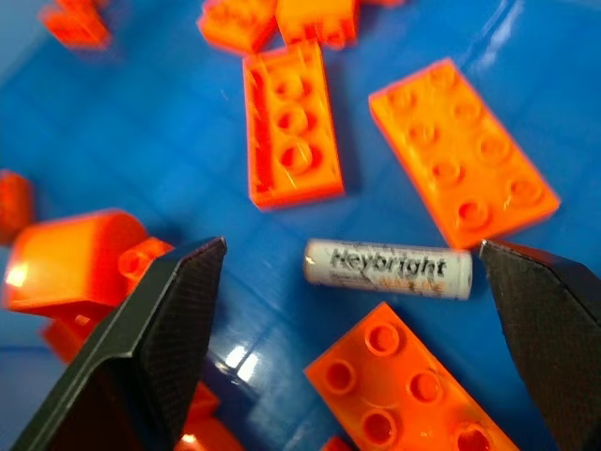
how far is pixel (396, 169) from pixel (531, 69) in real life
=> 6.2 cm.
Which lies at a shorter distance from the camera: pixel (580, 429) or the battery @ (387, 271)?
=> Pixel (580, 429).
Find the difference in distance from the camera, pixel (458, 29) versus pixel (491, 223).
=> 3.6 cm.
please estimate depth for pixel (17, 132)
=> 18.4 cm.
For this image, determine the depth of pixel (531, 69).
=> 13.2 cm.
